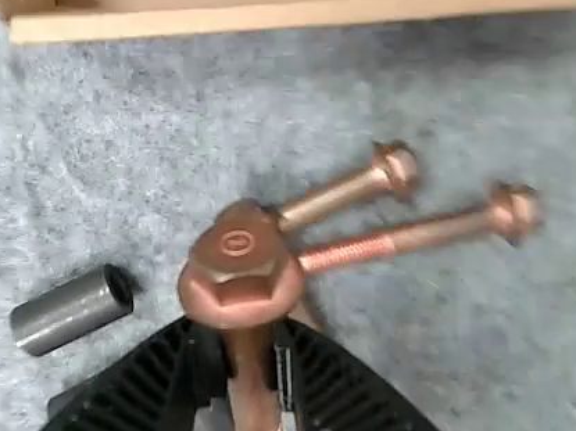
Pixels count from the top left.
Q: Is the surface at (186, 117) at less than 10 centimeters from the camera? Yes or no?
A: no
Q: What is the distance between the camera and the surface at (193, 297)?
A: around 11.8 centimeters
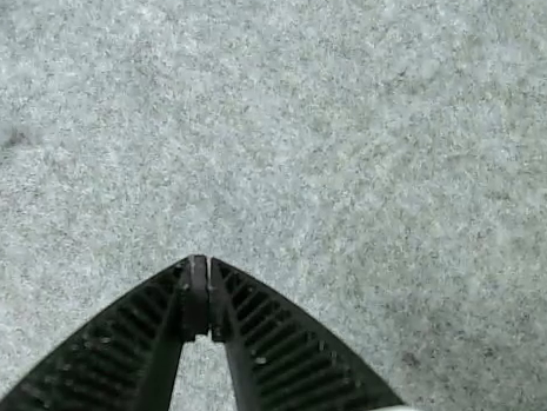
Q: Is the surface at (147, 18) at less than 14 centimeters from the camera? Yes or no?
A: no
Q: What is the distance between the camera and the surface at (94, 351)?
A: around 9.6 centimeters
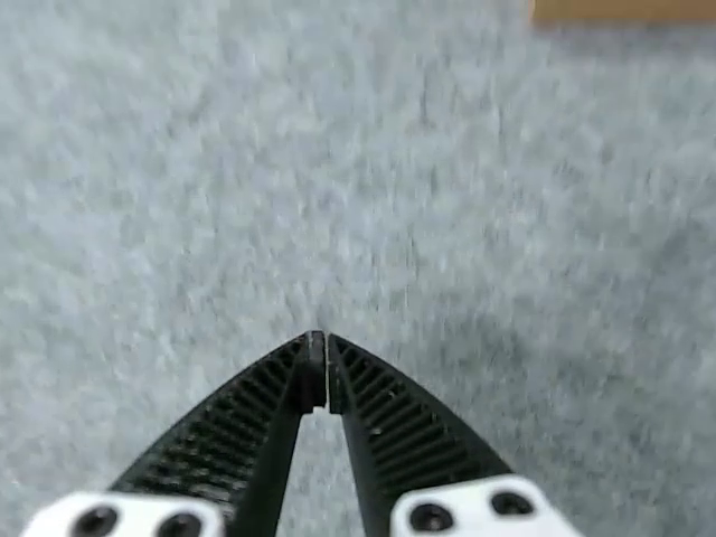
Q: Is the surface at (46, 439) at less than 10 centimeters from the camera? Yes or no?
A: no
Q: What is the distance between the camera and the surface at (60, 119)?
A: around 23.6 centimeters
